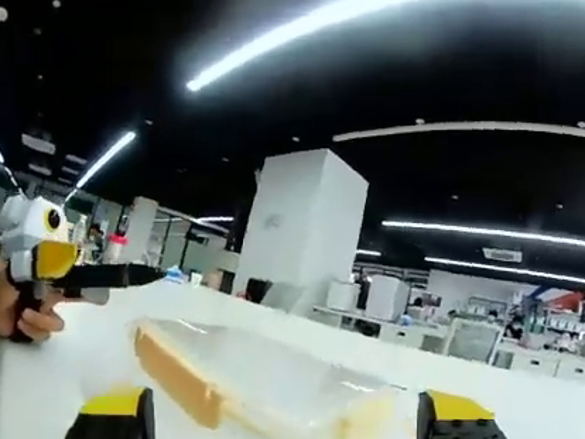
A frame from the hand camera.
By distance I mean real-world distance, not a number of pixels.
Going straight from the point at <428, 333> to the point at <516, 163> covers 2.29 m.
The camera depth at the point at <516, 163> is 2.72 m.
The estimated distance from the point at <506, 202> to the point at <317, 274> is 2.93 m.
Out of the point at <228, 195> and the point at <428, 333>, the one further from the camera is the point at <228, 195>.
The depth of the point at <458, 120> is 2.56 m.
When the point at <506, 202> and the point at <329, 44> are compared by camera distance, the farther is the point at <506, 202>.
